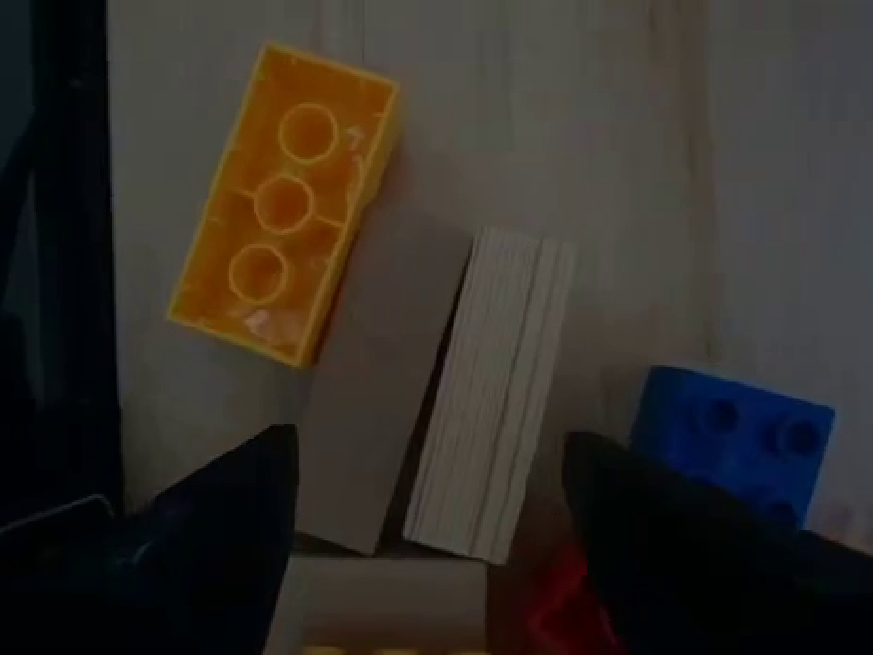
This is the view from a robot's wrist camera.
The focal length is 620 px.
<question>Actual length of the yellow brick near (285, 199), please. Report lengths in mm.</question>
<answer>approx. 63 mm</answer>
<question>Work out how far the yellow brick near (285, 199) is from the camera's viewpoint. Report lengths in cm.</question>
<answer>approx. 13.3 cm</answer>
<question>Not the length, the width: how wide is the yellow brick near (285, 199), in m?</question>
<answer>approx. 0.033 m</answer>
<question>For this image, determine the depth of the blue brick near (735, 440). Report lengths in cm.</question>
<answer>approx. 12.2 cm</answer>
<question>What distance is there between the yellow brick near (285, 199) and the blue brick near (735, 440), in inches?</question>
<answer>approx. 4.1 in</answer>
